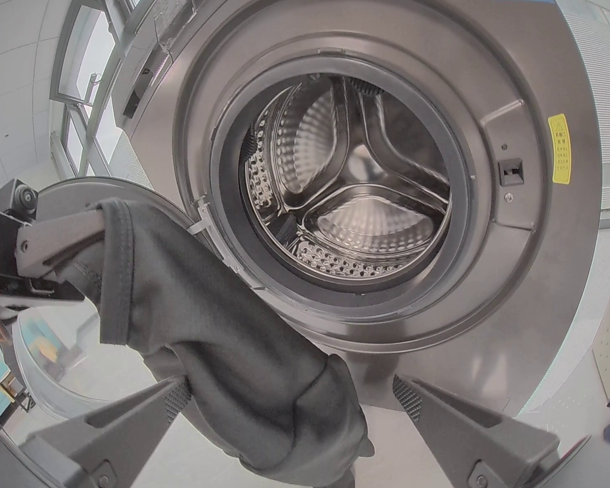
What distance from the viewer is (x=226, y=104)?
8.35 inches

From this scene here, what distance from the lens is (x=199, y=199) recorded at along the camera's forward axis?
1.055ft

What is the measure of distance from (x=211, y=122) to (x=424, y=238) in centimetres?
48.3

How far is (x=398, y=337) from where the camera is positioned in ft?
0.902

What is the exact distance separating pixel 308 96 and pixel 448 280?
1.531 ft

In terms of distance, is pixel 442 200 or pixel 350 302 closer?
pixel 350 302

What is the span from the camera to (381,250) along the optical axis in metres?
0.530

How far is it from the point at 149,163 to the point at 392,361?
53.2cm

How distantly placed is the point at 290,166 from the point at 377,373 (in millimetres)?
514

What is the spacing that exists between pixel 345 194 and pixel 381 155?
128 mm

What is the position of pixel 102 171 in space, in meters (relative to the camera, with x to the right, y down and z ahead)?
(-2.286, -0.908, 1.792)

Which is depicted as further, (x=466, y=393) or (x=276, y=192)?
(x=276, y=192)

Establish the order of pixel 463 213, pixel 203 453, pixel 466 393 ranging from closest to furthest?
1. pixel 463 213
2. pixel 466 393
3. pixel 203 453

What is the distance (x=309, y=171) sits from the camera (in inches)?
21.13

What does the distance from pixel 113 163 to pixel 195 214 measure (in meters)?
2.460

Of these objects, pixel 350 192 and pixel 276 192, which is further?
pixel 276 192

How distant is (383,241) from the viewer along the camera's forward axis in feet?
1.722

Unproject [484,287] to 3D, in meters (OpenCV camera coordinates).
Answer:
(0.191, 0.041, 0.187)

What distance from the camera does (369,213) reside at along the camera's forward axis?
1.702 ft

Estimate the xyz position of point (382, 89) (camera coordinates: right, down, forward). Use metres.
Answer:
(0.065, -0.128, 0.154)

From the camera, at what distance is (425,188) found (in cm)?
42.8

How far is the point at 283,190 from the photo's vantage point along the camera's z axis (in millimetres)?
599

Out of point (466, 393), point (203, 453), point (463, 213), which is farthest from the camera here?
point (203, 453)
